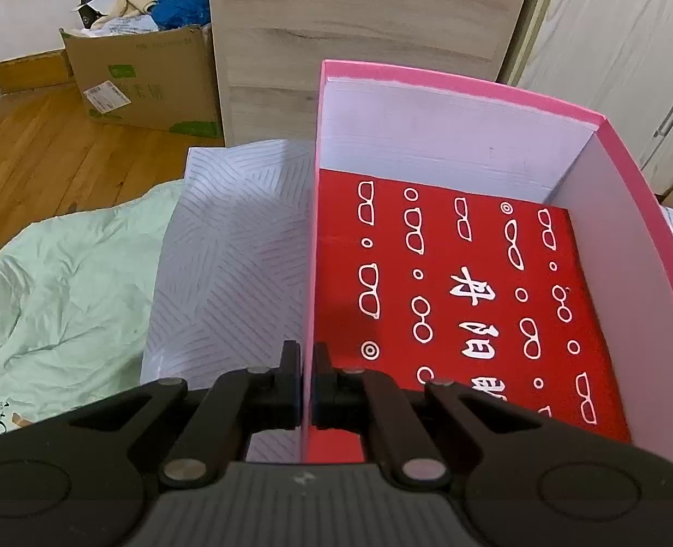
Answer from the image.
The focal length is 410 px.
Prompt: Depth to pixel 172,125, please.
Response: approx. 78.2 centimetres

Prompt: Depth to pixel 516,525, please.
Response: approx. 4.7 centimetres

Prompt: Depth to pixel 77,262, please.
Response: approx. 58.7 centimetres

